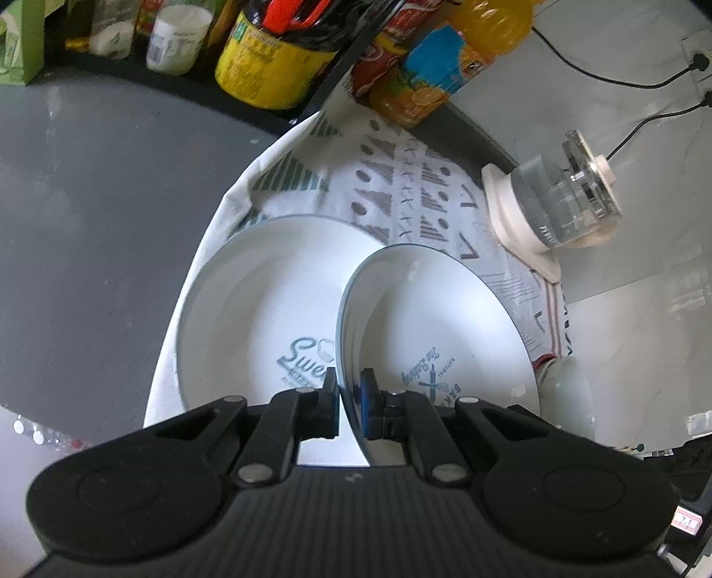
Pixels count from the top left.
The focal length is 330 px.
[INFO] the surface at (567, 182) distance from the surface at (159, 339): 19.7 in
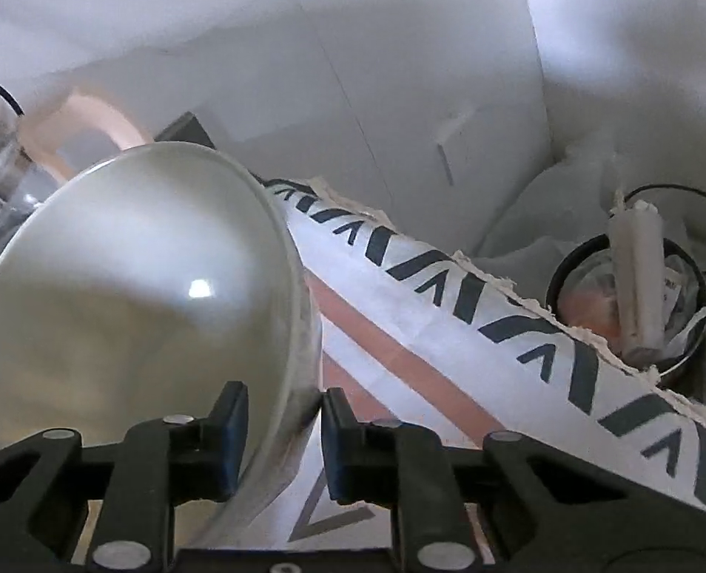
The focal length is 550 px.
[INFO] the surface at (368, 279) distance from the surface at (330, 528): 6.2 in
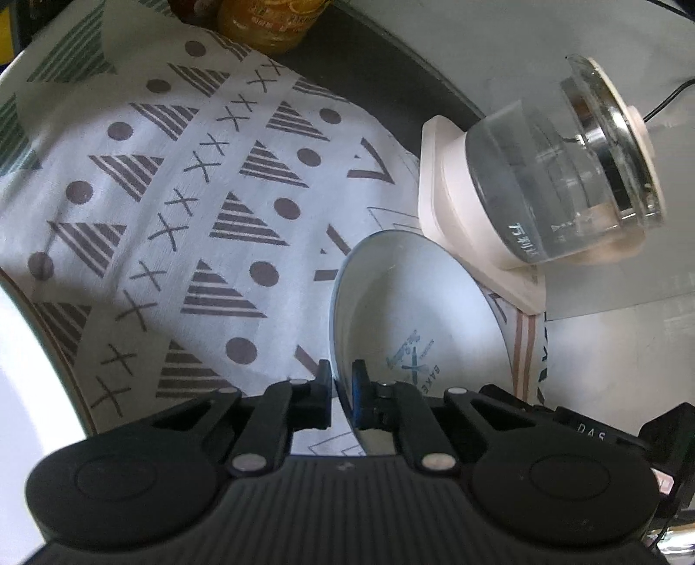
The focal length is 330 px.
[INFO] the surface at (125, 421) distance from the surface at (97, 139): 6.2 in
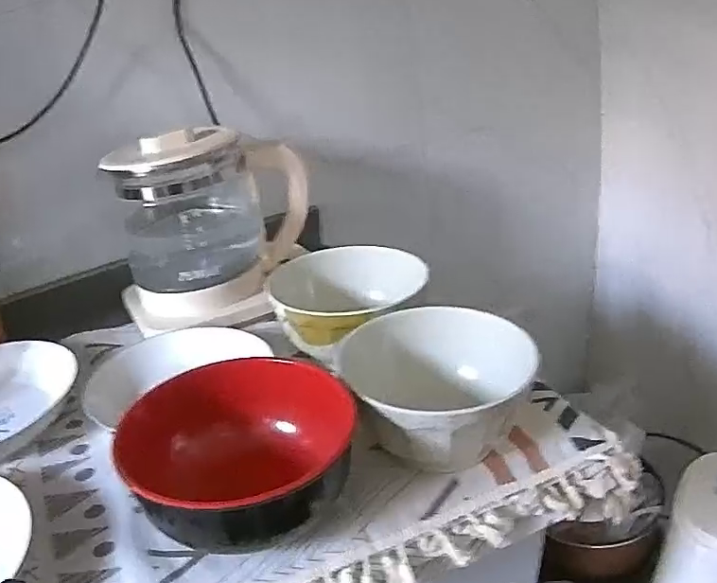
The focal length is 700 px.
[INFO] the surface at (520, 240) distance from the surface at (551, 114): 8.6 in
